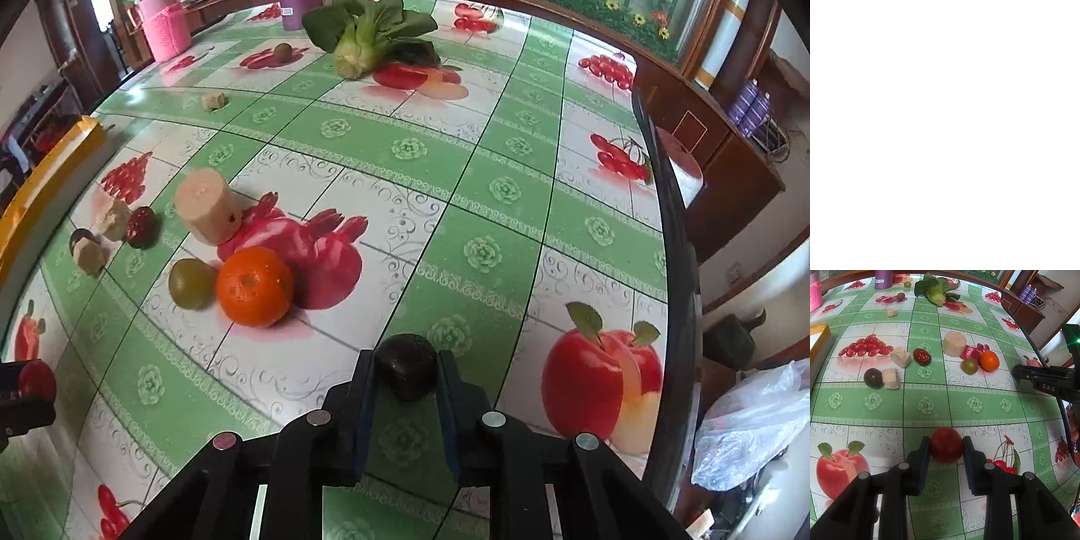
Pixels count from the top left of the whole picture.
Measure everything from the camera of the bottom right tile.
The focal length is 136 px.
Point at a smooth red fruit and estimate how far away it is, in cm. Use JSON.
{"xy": [946, 444], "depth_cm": 10.0}
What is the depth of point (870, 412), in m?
0.143
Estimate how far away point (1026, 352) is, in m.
0.303
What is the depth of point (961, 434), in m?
0.162
